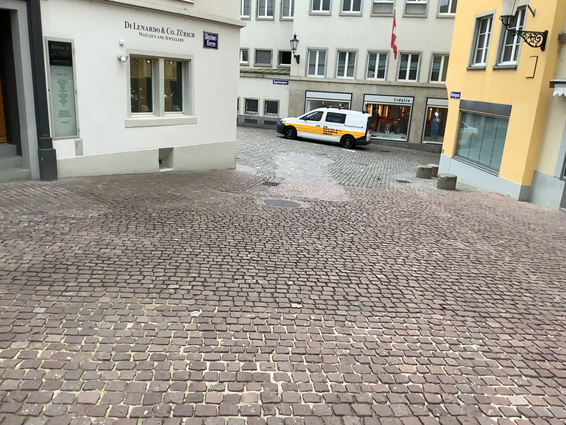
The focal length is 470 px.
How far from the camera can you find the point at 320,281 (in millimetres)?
4566

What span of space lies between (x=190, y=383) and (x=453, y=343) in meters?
1.95

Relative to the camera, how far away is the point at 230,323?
346 cm

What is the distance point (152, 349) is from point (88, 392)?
54cm

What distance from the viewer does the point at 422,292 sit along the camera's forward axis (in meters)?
4.55

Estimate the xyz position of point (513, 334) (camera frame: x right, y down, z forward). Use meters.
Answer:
(1.86, 0.96, 3.73)

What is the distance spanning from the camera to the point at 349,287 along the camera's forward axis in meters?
4.46

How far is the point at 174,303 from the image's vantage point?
3727 mm

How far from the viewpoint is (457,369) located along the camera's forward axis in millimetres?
3051

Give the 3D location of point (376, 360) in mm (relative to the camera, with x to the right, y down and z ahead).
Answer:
(638, 967, 3070)

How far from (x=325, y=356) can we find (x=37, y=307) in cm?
211

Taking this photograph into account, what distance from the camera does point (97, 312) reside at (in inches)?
135

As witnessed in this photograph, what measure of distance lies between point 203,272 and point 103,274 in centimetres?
90

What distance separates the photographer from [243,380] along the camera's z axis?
8.91 feet

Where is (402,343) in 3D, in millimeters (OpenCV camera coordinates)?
(890, 934, 3367)

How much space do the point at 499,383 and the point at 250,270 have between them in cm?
248

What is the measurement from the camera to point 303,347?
3174 mm
